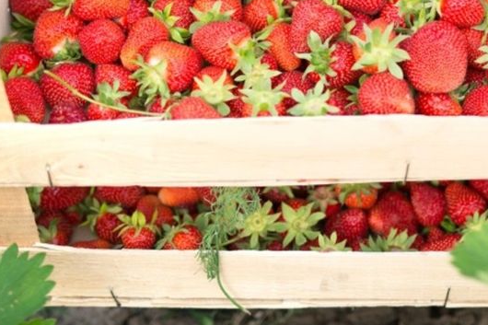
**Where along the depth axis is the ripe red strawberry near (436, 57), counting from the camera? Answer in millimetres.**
1033 millimeters, roughly.

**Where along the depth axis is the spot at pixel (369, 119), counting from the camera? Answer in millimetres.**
997 millimeters, roughly.

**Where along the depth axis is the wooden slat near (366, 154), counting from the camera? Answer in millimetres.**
1012 millimeters, roughly.

